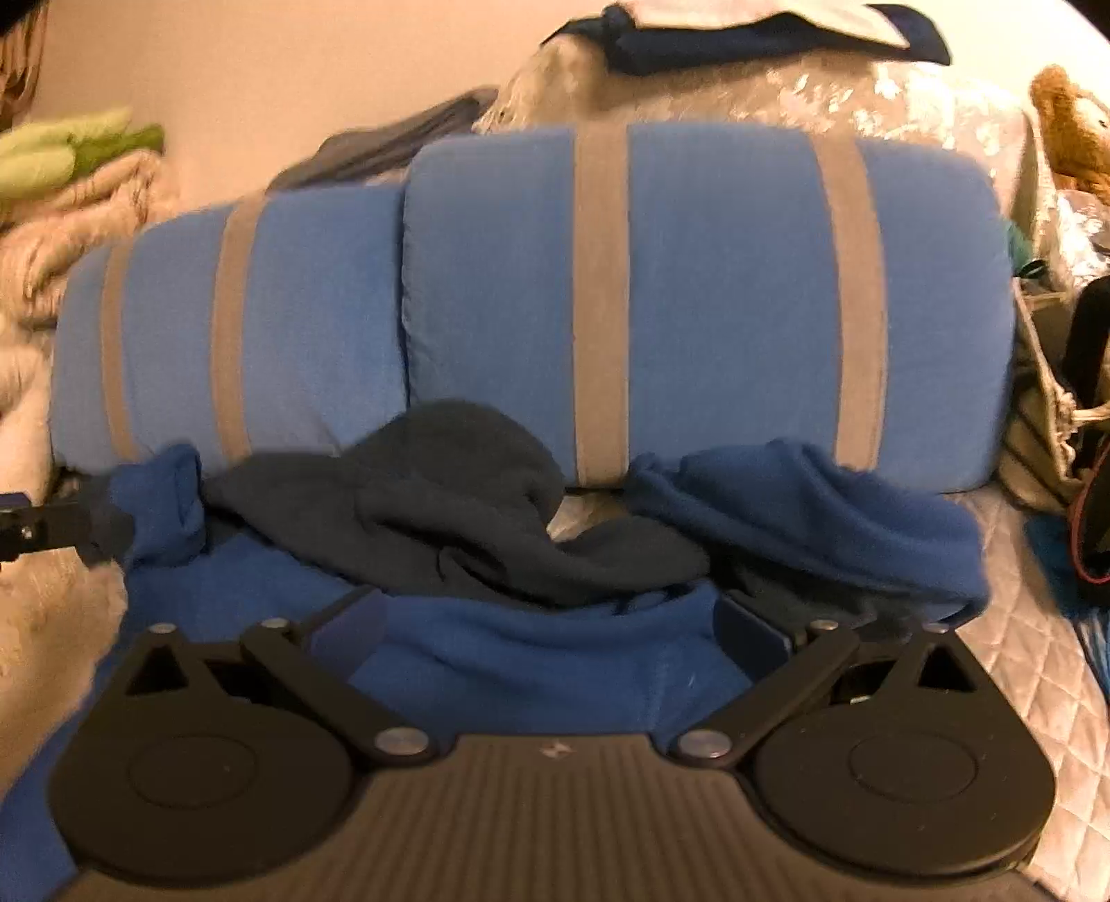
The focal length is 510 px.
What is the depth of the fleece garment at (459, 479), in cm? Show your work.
Physical size ≈ 13.9 cm
Opposite edges: (450, 596), (466, 402)
Size in the image = sqrt((466 - 450)^2 + (596 - 402)^2) = 195 px
Distance from the camera = focal length * physical size / size in the image = 510 * 13.9 / 195 = 36.4 cm
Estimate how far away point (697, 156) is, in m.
0.344
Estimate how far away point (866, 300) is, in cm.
33.2
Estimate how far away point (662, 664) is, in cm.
27.6
